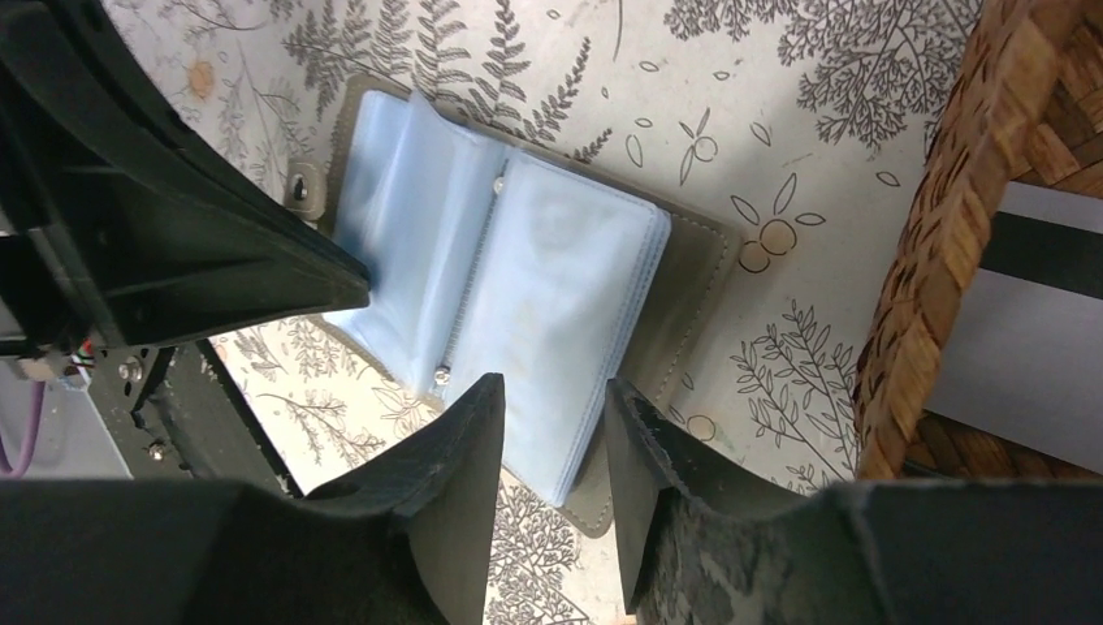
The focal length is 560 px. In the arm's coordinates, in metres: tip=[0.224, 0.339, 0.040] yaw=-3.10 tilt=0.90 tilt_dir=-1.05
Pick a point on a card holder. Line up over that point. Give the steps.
Card holder: at (515, 270)
Going straight down, the gripper lands at: (586, 375)
Offset right in the image ≈ -0.026 m
Offset up in the image ≈ 0.031 m
Image right, in the arm's axes = (cos(yaw), sin(yaw)) = (cos(-3.10), sin(-3.10)) = (-0.999, -0.042)
Image up, in the arm's axes = (-sin(yaw), cos(yaw)) = (0.042, -0.999)
Move = offset right × image right + offset up × image up = -0.026 × (-0.999, -0.042) + 0.031 × (0.042, -0.999) = (0.027, -0.030) m
New position = tip + move = (0.224, 0.339) + (0.027, -0.030) = (0.251, 0.309) m
Distance to move = √(0.027² + (-0.030)²) = 0.040 m
Lined up already (within 0.02 m)? 0.040 ≥ 0.02, so no
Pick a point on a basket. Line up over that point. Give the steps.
Basket: at (1020, 124)
Going straight down, the gripper lands at: (586, 375)
Offset right in the image ≈ 0.087 m
Offset up in the image ≈ 0.048 m
Image right, in the arm's axes = (cos(yaw), sin(yaw)) = (cos(-3.10), sin(-3.10)) = (-0.999, -0.042)
Image up, in the arm's axes = (-sin(yaw), cos(yaw)) = (0.042, -0.999)
Move = offset right × image right + offset up × image up = 0.087 × (-0.999, -0.042) + 0.048 × (0.042, -0.999) = (-0.085, -0.052) m
New position = tip + move = (0.224, 0.339) + (-0.085, -0.052) = (0.139, 0.287) m
Distance to move = √((-0.085)² + (-0.052)²) = 0.100 m
Lined up already (within 0.02 m)? 0.100 ≥ 0.02, so no
